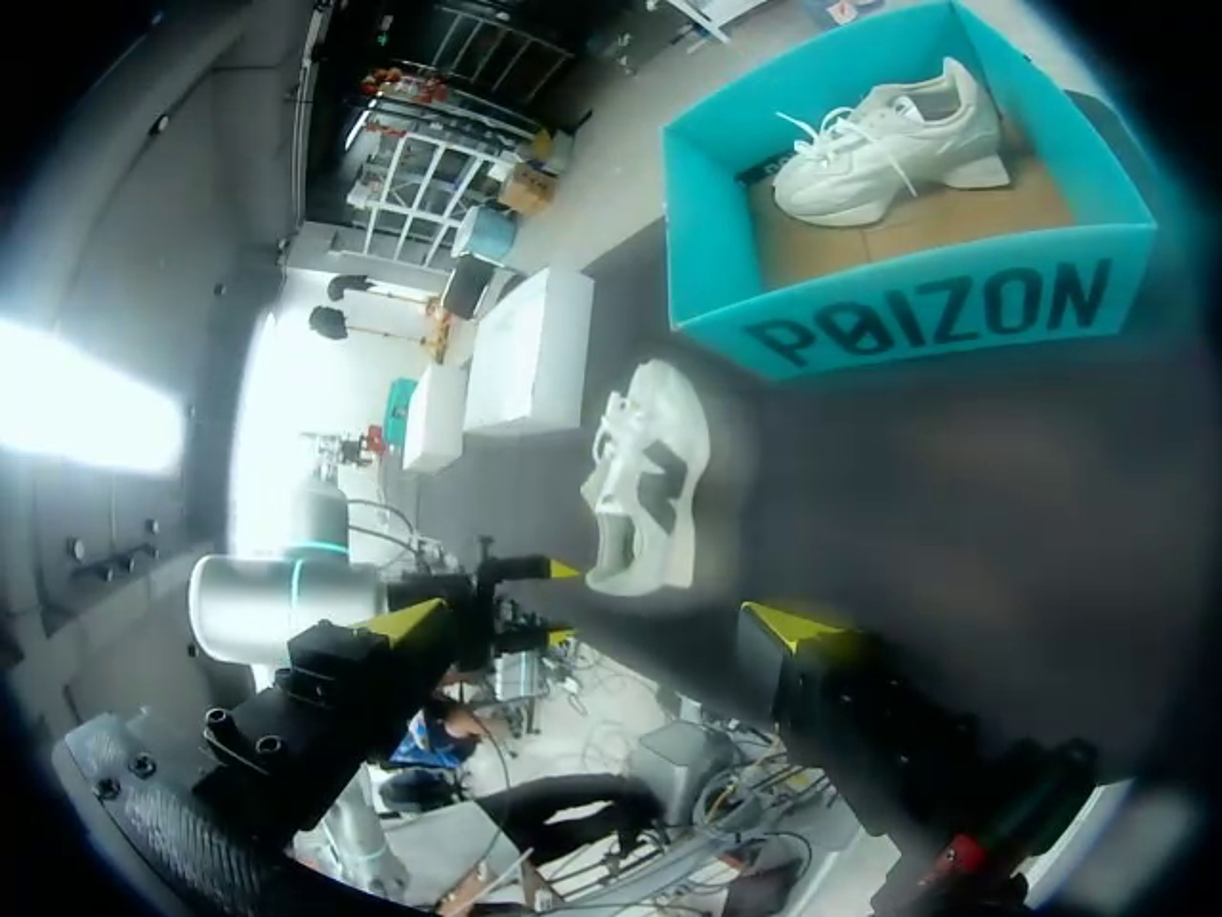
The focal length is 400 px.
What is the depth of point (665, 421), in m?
0.46
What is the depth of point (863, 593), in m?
0.29
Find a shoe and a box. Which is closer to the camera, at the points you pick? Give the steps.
Shoe: at (652, 444), depth ≈ 45.9 cm
Box: at (527, 191), depth ≈ 269.0 cm
Comparison: 45.9 < 269.0
Answer: shoe
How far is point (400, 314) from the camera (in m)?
4.23
